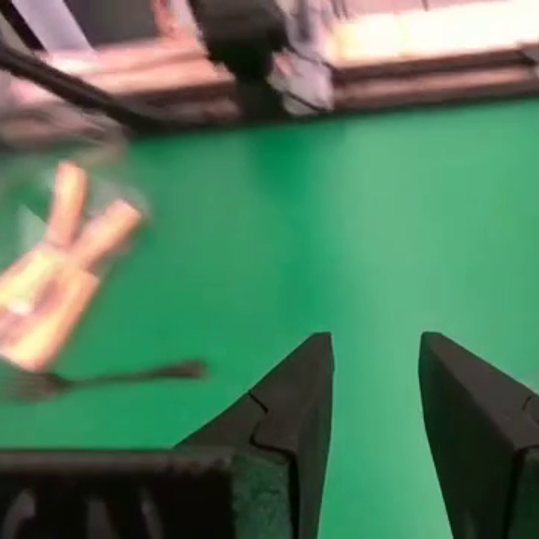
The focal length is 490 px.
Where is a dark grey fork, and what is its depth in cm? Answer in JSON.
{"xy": [33, 387], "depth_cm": 48.2}
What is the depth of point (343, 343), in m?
0.47
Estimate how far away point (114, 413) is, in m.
0.46
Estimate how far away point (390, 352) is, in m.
0.47
